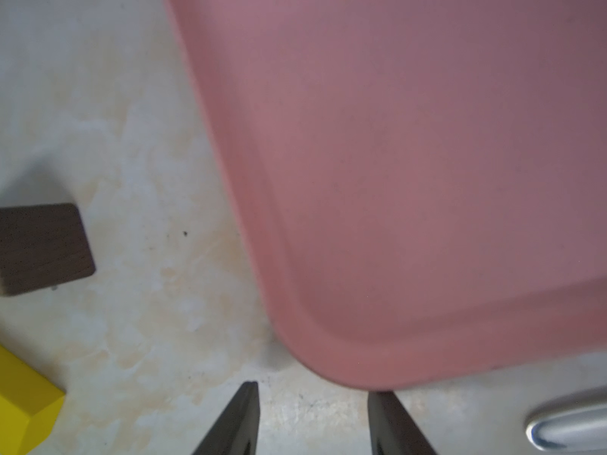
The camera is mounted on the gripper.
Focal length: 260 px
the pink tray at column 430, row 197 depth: 85 millimeters
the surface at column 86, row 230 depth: 115 millimeters
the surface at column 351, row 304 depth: 94 millimeters
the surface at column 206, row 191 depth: 102 millimeters
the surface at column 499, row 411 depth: 88 millimeters
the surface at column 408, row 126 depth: 84 millimeters
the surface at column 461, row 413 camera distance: 91 millimeters
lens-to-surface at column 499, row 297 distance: 82 millimeters
